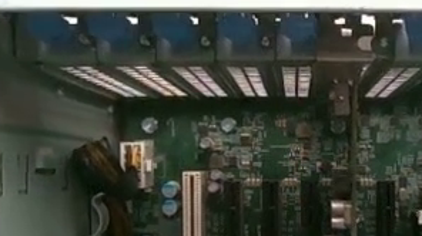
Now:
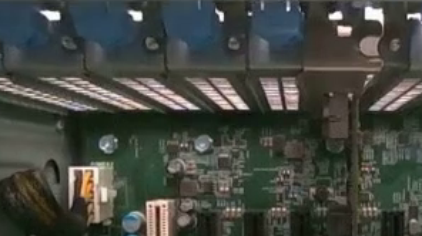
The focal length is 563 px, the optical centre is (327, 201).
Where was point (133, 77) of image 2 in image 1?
[187, 66]
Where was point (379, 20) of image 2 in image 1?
[372, 24]
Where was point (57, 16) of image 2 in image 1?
[136, 21]
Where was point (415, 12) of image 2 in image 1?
[398, 18]
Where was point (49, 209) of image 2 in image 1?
[114, 172]
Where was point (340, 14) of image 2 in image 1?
[343, 20]
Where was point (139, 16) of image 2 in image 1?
[196, 21]
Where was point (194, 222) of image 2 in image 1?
[221, 189]
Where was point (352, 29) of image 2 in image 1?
[352, 30]
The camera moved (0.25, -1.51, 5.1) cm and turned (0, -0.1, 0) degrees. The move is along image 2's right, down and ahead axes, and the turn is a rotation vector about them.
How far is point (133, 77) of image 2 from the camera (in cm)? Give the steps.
In image 1: (187, 66)
Lens distortion: small
Without the rotation = (187, 66) rotated by (0, 0.1, 0) degrees = (188, 66)
Parallax in x = 188 - 133 = 55 px
Pixels from centre = 188 - 327 = -139 px
Depth = (focal length * move right - pixels from centre * move ahead) / parallax = (563 * 0.25 - (-139) * 5.1) / 55 = (140.75 - (-708.9)) / 55 = 849.65 / 55 = 15.4 cm
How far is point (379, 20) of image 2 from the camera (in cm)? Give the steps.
In image 1: (372, 24)
Lens distortion: small
Without the rotation = (372, 24) rotated by (0, 0.1, 0) degrees = (373, 24)
Parallax in x = 373 - 379 = -6 px, too small to triangulate
Depth by eye: about 13.9 cm
